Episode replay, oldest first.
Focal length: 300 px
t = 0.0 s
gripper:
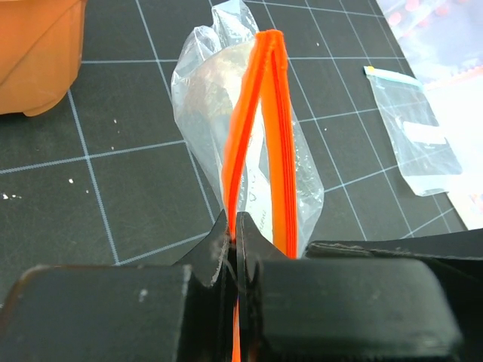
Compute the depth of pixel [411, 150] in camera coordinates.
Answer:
54.1cm
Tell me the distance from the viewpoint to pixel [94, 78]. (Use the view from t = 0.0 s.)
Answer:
31.4cm
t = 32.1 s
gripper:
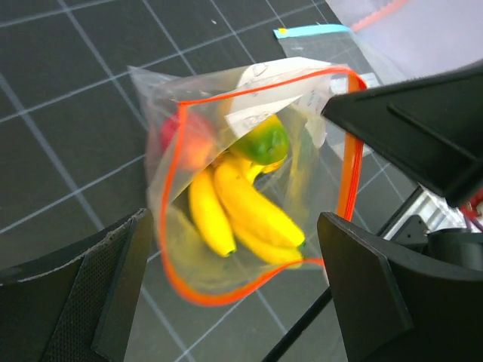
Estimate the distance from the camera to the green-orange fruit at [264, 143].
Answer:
28.9cm
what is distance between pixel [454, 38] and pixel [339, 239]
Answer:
57.0cm
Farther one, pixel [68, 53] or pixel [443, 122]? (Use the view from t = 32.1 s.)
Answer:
pixel [68, 53]
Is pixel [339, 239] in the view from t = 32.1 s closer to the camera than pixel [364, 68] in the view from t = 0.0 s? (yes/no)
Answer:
yes
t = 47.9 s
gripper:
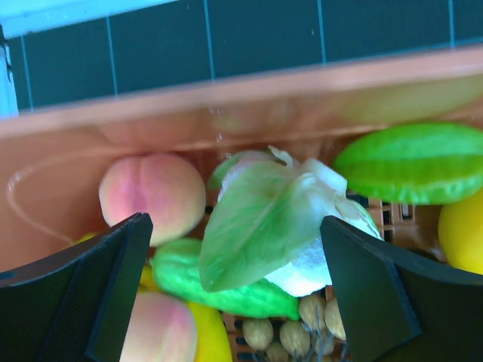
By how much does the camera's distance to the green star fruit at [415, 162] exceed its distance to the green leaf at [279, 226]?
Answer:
3.8cm
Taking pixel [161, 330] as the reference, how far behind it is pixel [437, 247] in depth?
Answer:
3.8cm
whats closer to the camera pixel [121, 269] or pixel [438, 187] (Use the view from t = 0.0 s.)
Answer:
pixel [121, 269]
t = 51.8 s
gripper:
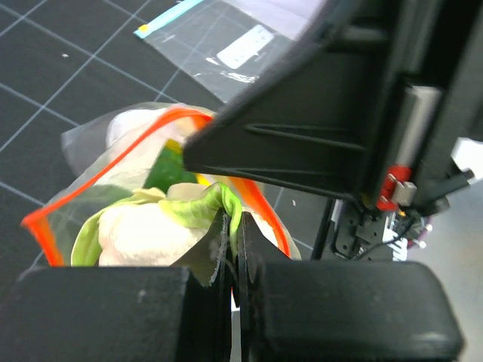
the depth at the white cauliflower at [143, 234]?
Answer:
14.7cm
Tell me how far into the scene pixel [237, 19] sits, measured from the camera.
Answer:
52.5cm
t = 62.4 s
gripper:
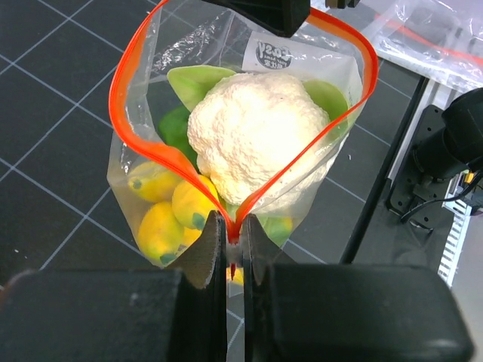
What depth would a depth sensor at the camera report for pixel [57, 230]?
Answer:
33.3cm
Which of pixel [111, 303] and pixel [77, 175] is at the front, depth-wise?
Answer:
pixel [111, 303]
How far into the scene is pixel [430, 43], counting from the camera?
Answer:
51.2cm
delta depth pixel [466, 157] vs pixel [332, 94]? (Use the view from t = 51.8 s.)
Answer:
20.8cm
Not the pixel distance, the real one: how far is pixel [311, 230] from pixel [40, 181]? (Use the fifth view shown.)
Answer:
33.6cm
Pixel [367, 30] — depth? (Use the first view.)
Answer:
60.7cm
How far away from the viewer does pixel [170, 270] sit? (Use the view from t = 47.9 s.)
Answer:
21.5cm
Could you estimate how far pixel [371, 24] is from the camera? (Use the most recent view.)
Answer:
50.0cm
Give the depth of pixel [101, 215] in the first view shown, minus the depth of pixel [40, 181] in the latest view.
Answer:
-7.2cm
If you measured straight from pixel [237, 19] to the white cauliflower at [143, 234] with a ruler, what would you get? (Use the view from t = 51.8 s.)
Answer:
49.5cm
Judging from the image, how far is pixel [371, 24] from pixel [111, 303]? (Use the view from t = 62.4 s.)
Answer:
59.5cm
